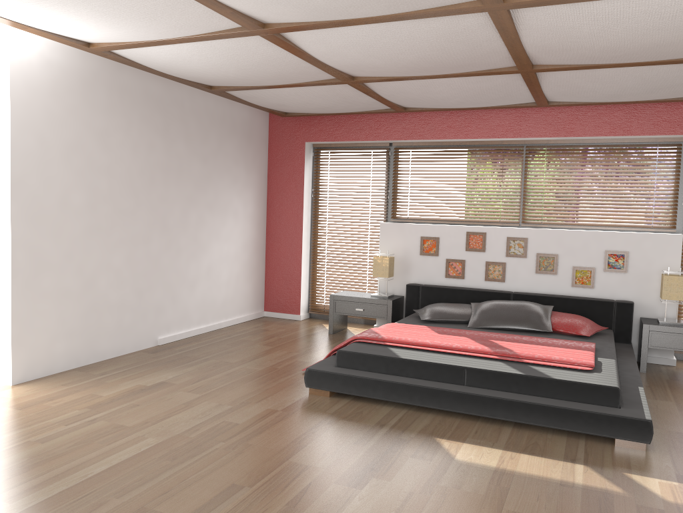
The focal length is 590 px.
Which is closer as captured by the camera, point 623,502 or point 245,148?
point 623,502

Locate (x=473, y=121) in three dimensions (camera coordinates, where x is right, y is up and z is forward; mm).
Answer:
(1370, 1391, 6122)

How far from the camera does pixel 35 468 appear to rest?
2861mm

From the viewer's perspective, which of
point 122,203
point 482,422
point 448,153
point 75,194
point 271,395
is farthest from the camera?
point 448,153

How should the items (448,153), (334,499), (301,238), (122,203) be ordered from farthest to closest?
(301,238) → (448,153) → (122,203) → (334,499)

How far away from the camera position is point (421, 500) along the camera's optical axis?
2.67 meters

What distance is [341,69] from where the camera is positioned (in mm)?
4505

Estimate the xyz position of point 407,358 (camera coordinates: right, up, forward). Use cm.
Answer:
(45, -70, 405)

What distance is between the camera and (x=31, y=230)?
4.22 meters

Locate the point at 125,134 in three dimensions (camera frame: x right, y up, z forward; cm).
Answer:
(-182, 103, 498)

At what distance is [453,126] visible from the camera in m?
6.21

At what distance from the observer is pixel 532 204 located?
6.12 m

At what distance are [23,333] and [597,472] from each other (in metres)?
3.81

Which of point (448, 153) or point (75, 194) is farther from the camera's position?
point (448, 153)

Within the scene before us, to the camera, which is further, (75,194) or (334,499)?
(75,194)

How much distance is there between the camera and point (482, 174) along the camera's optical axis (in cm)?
629

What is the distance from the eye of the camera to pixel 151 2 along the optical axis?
3.09 meters

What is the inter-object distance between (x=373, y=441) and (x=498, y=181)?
3.72 metres

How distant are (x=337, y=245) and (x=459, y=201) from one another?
154 cm

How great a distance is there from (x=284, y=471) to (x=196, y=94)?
4080 mm

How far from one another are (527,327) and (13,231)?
4081 millimetres

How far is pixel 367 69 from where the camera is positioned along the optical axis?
435 centimetres

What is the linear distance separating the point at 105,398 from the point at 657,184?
5.20 metres
